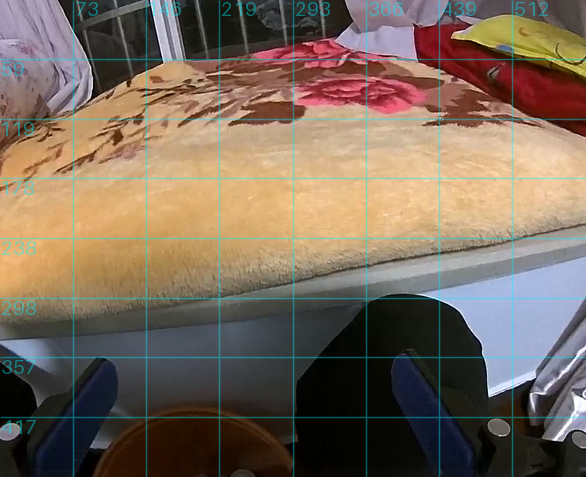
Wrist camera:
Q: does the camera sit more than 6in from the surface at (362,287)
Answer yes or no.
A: yes
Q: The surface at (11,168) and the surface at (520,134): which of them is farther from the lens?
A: the surface at (11,168)
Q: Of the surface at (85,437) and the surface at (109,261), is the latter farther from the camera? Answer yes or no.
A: yes
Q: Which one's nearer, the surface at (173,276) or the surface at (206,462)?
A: the surface at (173,276)
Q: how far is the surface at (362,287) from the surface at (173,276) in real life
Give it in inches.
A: 5.1in
